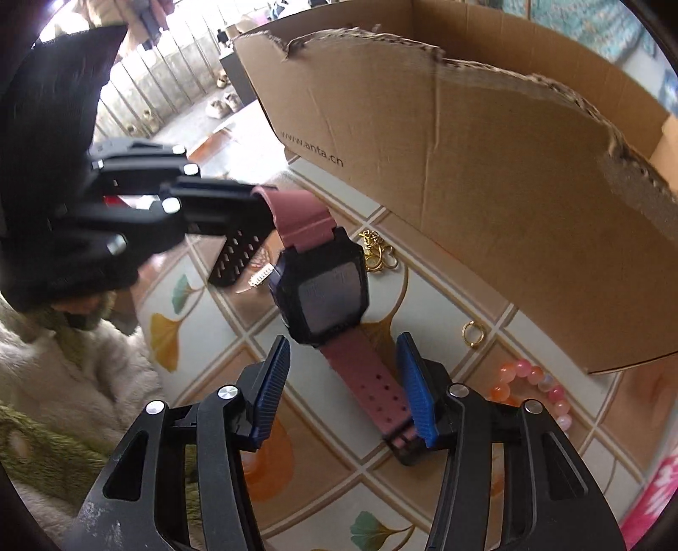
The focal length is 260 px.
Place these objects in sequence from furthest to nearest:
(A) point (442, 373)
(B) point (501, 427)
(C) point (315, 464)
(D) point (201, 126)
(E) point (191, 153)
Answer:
(D) point (201, 126) > (E) point (191, 153) > (C) point (315, 464) > (A) point (442, 373) > (B) point (501, 427)

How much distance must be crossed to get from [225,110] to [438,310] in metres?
1.737

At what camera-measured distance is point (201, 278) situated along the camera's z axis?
17.8cm

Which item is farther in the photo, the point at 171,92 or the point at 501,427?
the point at 171,92

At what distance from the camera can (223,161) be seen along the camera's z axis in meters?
0.237

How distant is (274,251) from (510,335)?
0.520 feet

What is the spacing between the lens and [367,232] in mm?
166

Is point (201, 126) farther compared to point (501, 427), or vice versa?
point (201, 126)

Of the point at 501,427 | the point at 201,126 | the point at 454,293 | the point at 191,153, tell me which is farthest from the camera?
the point at 201,126

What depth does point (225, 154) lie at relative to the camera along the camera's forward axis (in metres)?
0.242

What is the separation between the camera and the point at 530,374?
4.34 inches

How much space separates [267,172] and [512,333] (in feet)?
0.735

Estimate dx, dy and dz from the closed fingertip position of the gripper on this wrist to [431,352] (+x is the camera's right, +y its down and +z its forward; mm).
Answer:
(44, 3, 1)

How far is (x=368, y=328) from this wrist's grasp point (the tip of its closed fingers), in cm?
1.9

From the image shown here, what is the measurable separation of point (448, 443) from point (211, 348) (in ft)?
0.495

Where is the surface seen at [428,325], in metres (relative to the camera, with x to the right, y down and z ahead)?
(0.045, 0.026, 0.136)

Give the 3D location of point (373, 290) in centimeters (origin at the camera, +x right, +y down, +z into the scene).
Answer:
(1.6, 0.7, 15.0)

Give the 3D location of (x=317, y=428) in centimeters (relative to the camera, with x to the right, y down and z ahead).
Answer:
(-1.5, 8.0, 12.3)

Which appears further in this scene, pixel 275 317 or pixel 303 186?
pixel 303 186

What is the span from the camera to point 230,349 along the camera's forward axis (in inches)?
5.91

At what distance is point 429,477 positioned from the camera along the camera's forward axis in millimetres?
101

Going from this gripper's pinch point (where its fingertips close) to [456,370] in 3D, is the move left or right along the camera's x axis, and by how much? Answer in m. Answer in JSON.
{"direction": "right", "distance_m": 0.057}

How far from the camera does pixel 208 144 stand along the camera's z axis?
263mm

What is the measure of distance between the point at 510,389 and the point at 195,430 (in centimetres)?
14.6

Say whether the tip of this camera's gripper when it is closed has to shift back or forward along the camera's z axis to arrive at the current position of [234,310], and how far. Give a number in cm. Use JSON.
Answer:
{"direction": "forward", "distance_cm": 3.2}

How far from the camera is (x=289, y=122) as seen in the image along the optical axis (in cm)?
17.4
